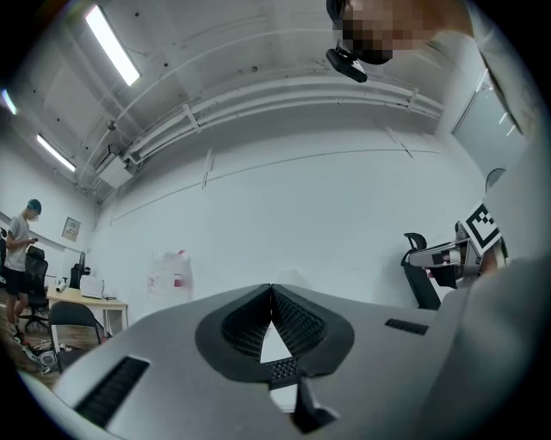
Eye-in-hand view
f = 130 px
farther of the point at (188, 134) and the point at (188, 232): The point at (188, 134)
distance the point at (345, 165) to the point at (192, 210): 165 centimetres
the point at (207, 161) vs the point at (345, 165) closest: The point at (345, 165)
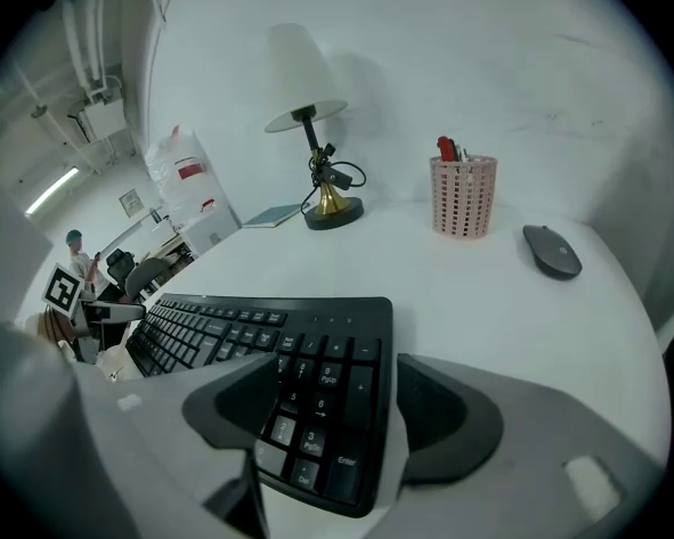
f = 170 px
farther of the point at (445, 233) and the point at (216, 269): The point at (216, 269)
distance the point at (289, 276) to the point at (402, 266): 16 centimetres
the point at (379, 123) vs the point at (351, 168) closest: The point at (379, 123)
